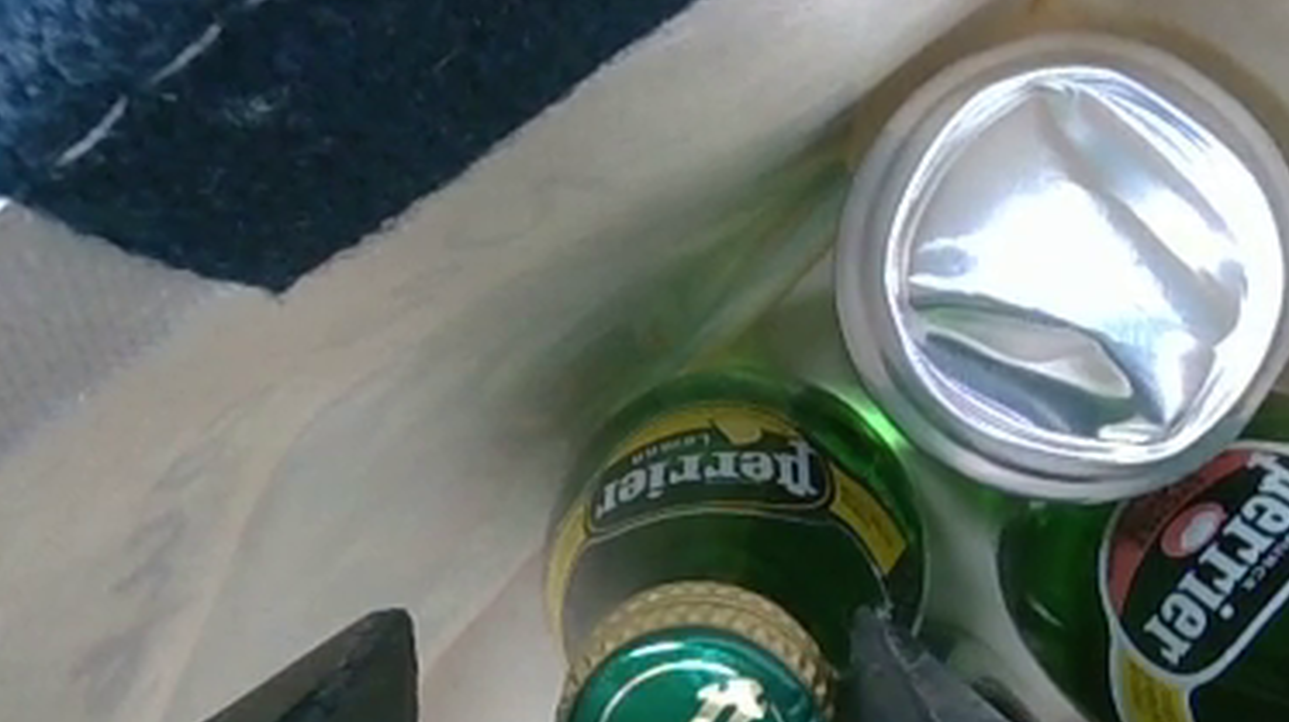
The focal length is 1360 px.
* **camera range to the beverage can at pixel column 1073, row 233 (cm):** 15.8
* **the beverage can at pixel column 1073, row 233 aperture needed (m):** 0.054
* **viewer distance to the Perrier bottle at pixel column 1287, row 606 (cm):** 17.0
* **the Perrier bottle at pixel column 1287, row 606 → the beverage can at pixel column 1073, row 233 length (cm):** 5.6
